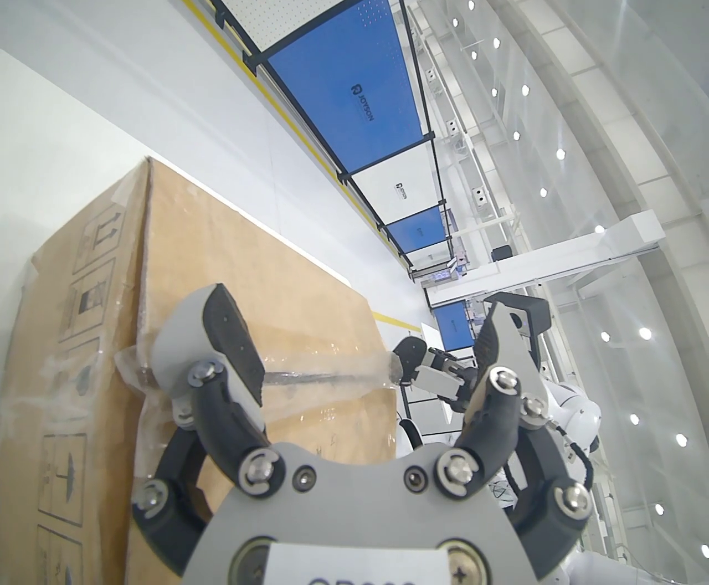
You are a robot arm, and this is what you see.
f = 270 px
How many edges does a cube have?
A cube has 12 edges.
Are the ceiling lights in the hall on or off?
The ceiling lights are on.
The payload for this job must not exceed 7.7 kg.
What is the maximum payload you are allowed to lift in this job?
The maximum payload for this job is 7.7 kg.
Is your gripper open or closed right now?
My gripper is open, with its two fingers spread apart.
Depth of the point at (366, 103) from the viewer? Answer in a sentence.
It's 2.34 meters away.
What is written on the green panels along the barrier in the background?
The coloured panels are blue rather than green, and the nearest one reads JOYSON.
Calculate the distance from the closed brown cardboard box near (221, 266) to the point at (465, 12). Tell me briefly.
Roughly 12.63 meters in a straight line.
